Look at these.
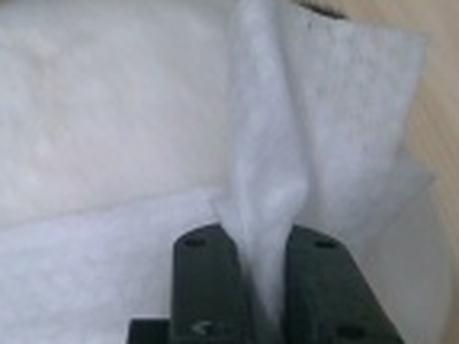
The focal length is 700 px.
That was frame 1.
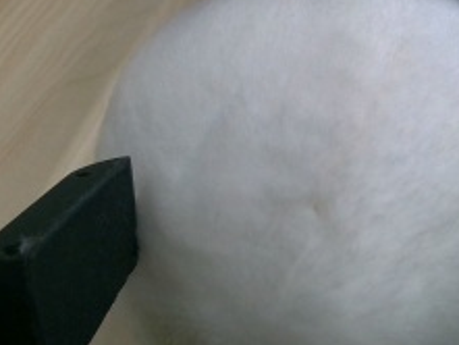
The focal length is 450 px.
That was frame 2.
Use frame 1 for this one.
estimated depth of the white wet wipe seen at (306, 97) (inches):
4.6
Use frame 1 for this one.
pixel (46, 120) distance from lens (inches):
5.1
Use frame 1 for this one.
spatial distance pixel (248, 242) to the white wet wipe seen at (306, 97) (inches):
1.2
